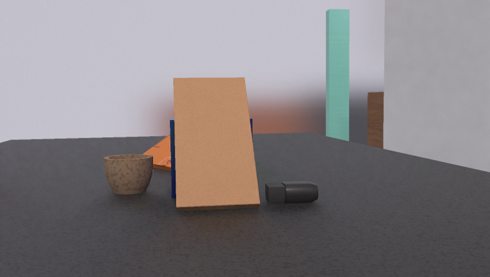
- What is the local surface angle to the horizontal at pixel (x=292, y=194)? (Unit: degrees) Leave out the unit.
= 88
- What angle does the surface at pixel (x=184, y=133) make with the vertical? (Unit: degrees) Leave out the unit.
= 37
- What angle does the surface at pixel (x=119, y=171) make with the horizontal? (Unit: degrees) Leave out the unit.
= 84
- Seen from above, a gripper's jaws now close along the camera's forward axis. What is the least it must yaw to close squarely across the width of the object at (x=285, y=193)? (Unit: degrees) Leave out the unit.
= 6
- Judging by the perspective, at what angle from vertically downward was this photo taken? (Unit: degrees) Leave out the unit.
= 85
